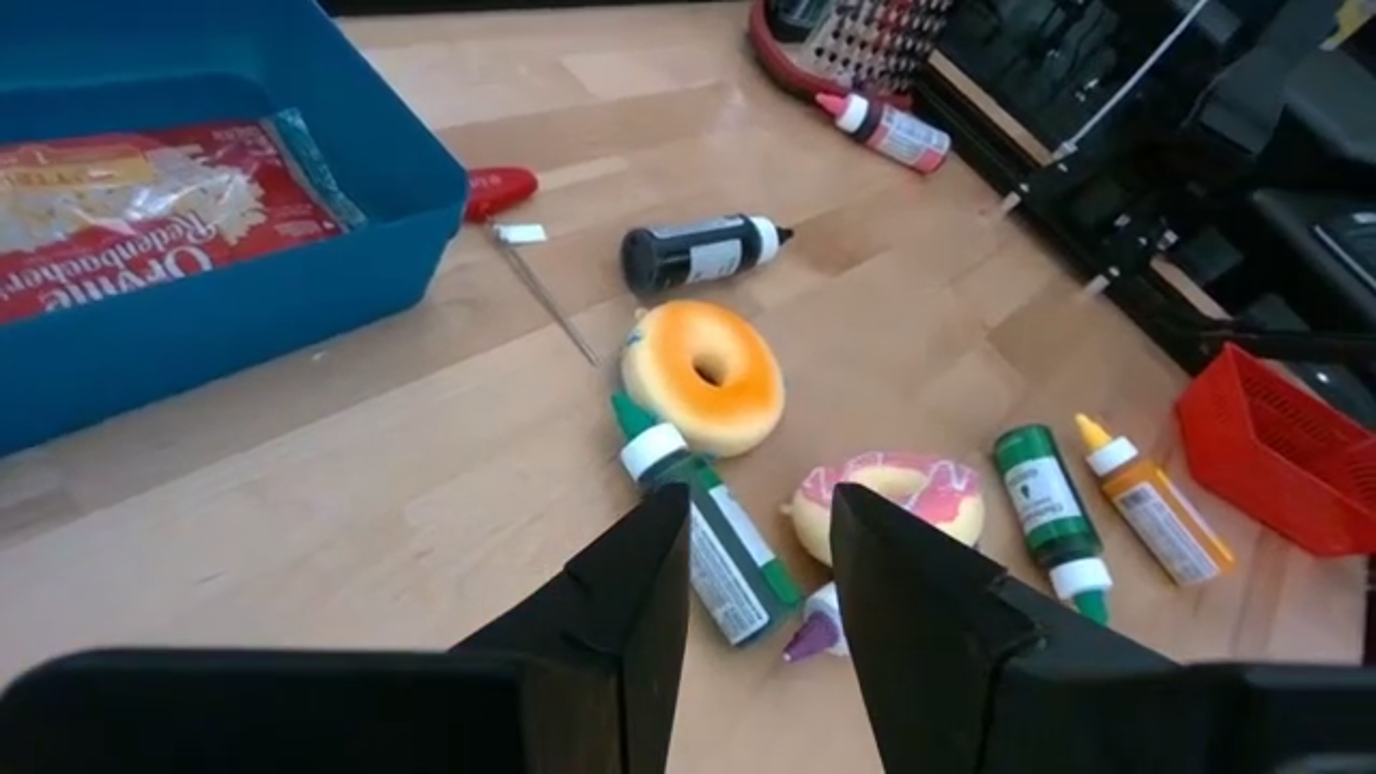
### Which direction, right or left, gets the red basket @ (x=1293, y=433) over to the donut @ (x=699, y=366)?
Left.

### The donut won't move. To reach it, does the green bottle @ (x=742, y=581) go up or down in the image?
Up.

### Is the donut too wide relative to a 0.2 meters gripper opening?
No.

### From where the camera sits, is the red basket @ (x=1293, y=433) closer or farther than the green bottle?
Farther.

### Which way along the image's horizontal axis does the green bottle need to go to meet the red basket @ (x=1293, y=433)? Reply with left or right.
Right.

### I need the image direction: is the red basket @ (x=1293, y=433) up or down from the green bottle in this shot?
Up.

